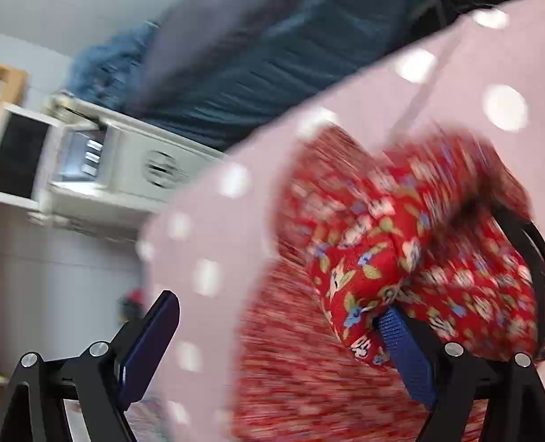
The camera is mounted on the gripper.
**the cover located at (476, 62) further than 20 cm from cam
Answer yes or no.**
yes

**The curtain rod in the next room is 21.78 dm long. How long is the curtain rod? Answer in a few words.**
21.78 dm long

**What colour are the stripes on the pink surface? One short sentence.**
The pink surface has white dots, not stripes.

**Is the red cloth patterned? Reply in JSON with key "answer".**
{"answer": "yes"}

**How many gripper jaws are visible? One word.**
Two

